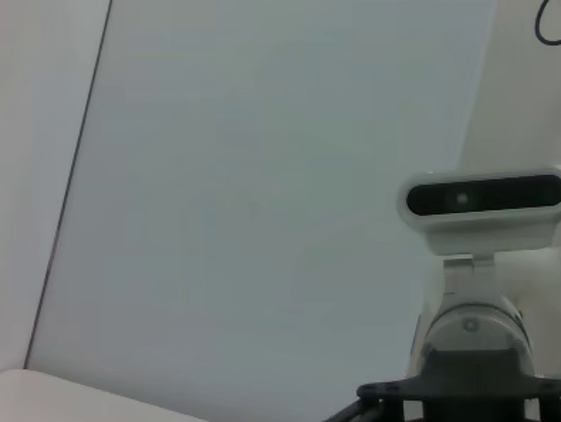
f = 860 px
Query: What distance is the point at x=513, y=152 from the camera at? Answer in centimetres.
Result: 198.3 centimetres.
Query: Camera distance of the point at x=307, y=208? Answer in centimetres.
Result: 88.0 centimetres.
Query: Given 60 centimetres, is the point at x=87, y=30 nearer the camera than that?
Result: No.
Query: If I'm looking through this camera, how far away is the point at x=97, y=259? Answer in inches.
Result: 36.1 inches.
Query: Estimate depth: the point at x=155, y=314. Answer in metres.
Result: 0.901 metres.
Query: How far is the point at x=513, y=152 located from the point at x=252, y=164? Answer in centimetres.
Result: 122.9 centimetres.
